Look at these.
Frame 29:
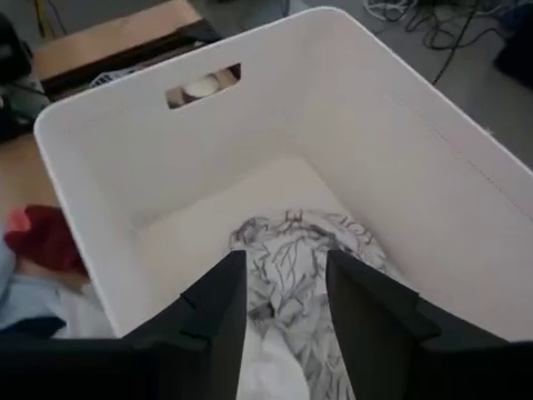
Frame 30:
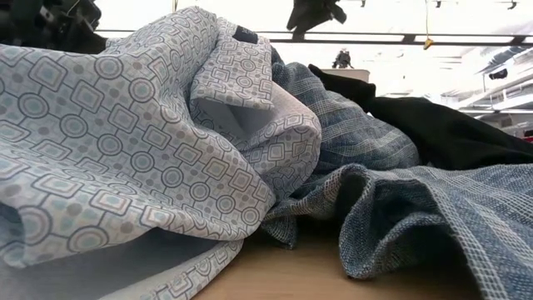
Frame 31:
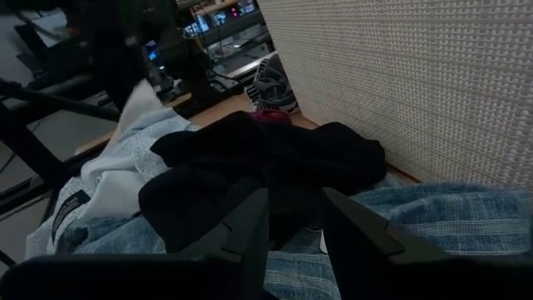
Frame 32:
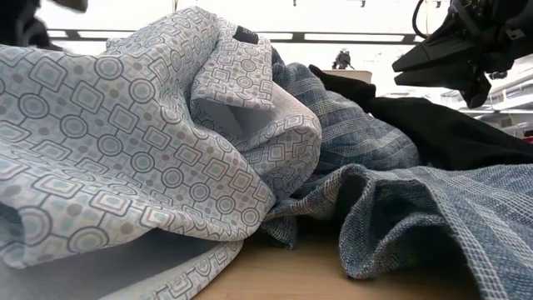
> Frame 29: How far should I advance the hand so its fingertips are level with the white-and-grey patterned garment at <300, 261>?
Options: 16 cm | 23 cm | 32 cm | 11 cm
23 cm
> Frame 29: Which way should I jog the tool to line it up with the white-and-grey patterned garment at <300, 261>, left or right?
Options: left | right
right
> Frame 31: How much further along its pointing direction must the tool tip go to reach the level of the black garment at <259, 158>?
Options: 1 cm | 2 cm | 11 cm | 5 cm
11 cm
